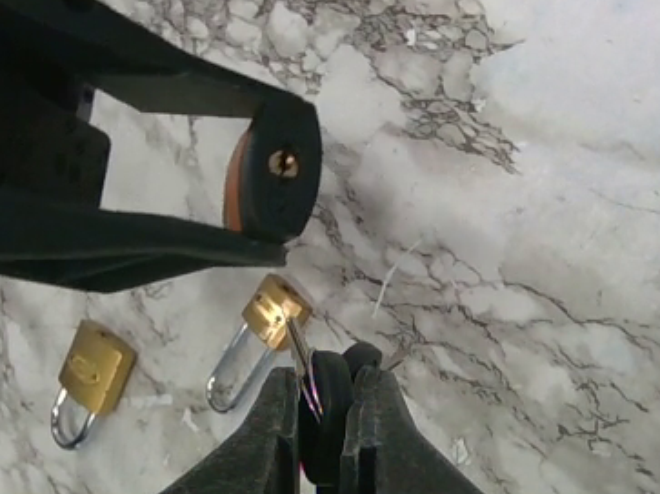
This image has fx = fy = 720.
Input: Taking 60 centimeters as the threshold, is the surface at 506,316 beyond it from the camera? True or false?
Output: false
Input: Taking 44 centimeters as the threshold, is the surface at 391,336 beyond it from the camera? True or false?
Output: false
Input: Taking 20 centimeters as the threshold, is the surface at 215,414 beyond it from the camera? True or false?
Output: true
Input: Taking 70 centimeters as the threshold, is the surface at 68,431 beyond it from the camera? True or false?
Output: false
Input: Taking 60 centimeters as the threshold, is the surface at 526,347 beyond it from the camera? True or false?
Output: false
